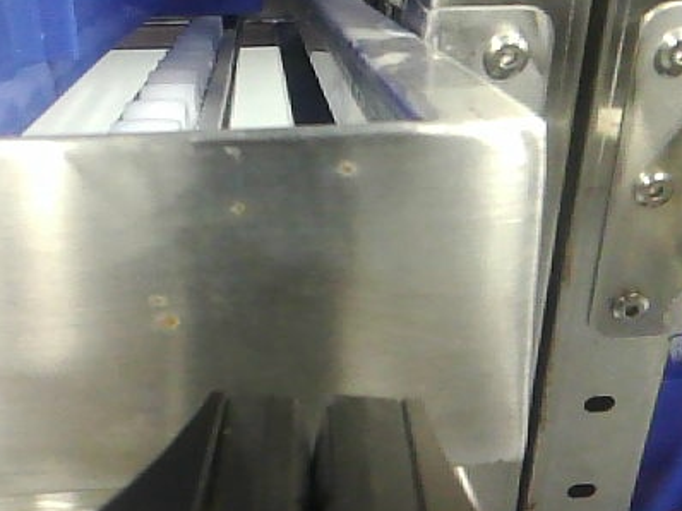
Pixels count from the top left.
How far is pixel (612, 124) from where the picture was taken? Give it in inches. The camera is 11.5 in from pixel (612, 124).
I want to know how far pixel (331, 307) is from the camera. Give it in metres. It's roughly 0.157 m from the lens.
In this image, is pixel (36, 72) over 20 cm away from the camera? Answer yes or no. Yes.
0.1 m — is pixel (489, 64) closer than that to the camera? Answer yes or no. No.
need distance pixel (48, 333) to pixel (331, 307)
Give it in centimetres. Looks like 5.1 cm.
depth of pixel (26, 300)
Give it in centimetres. Somewhere near 14.8 cm.
